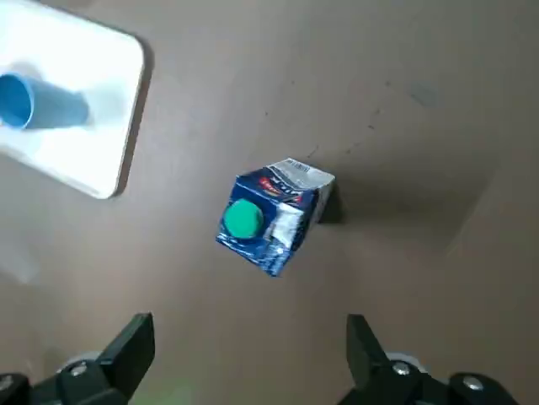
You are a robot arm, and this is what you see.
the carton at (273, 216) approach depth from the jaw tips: 5.1 inches
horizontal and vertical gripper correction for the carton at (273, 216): 0.4 inches to the right; 1.1 inches up
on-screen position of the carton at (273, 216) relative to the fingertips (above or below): above
